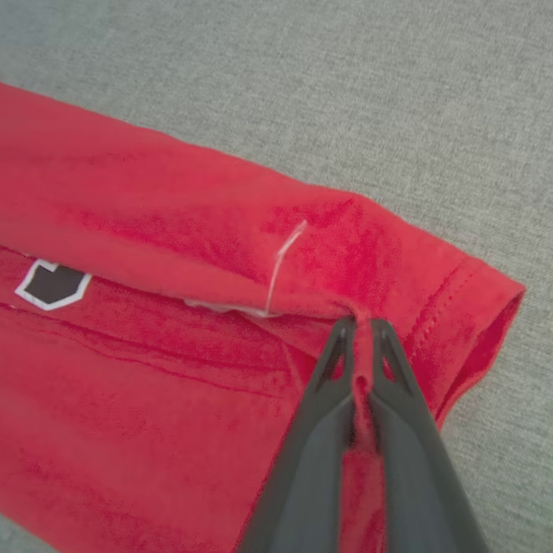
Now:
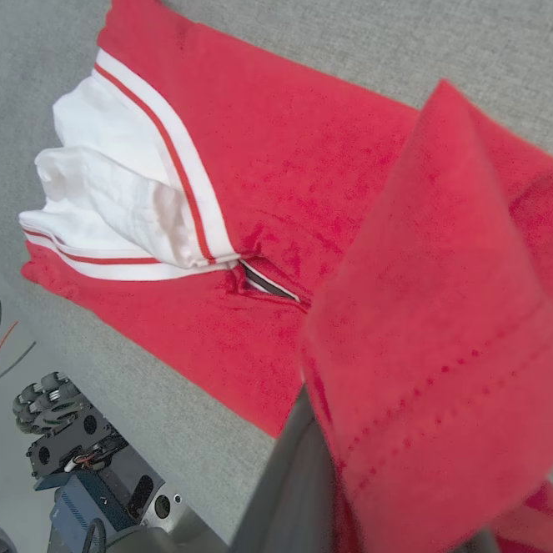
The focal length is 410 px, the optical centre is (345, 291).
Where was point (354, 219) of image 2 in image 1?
[96, 212]
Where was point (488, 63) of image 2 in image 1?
[228, 81]
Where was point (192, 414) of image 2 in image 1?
out of view
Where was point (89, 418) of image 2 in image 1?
out of view
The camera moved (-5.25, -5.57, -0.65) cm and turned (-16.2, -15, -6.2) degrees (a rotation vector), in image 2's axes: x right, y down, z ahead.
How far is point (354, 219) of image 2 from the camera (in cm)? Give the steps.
Same point in image 1: (96, 212)
Lens distortion: small
Without the rotation = (96, 212) rotated by (16.2, 15, 6.2) degrees = (224, 77)
Disparity in y = 77 - 219 = -142 px
Pixels from centre = 77 - 291 = -214 px
Depth = (focal length × move down - pixels from centre × move ahead) / disparity = (410 × (-5.57) - (-214) × (-0.65)) / (-142) = (-2283.7 - 139.1) / (-142) = -2422.8 / (-142) = 17.1 cm
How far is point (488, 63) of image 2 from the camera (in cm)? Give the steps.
Same point in image 1: (228, 81)
Lens distortion: small
Without the rotation = (228, 81) rotated by (16.2, 15, 6.2) degrees = (360, -92)
Disparity in y = -92 - 63 = -155 px
Pixels from centre = -92 - 291 = -383 px
Depth = (focal length × move down - pixels from centre × move ahead) / disparity = (410 × (-5.57) - (-383) × (-0.65)) / (-155) = (-2283.7 - 248.95) / (-155) = -2532.65 / (-155) = 16.3 cm
